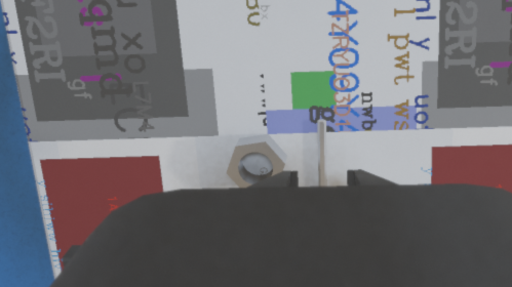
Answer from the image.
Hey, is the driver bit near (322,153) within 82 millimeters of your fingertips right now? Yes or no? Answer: yes
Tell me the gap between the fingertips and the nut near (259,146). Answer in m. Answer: 0.041 meters
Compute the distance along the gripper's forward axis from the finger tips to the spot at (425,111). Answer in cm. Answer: 4.4 centimeters
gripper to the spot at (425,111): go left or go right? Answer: right
